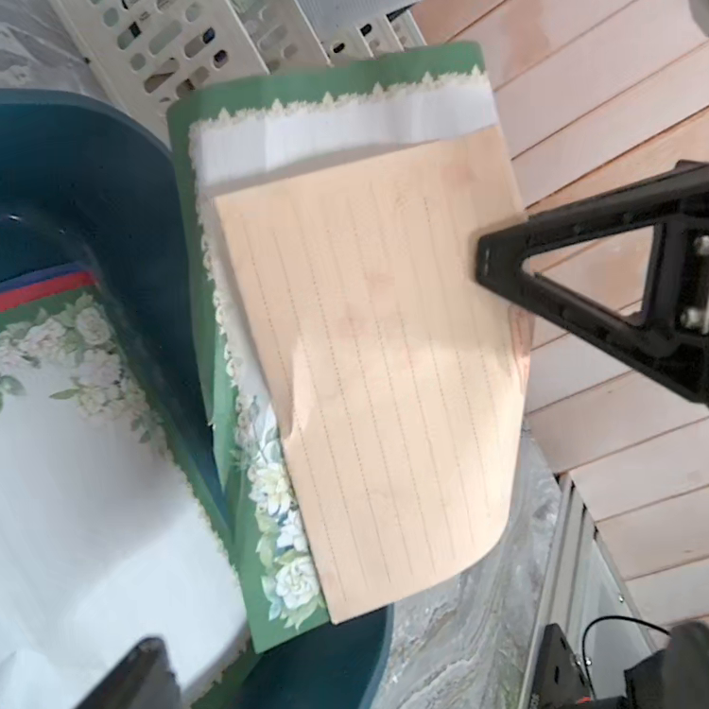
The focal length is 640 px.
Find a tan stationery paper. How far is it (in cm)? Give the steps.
Position in the image: (392, 356)
Edges: (356, 161), (465, 567)
Apparent size = sqrt((465 - 356)^2 + (567 - 161)^2) = 420 px
True size: about 12.9 cm
Distance from the camera = focal length * true size / apparent size = 640 * 12.9 / 420 = 19.7 cm
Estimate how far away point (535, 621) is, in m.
0.525
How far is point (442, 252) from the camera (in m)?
0.196
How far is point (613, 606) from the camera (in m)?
0.679
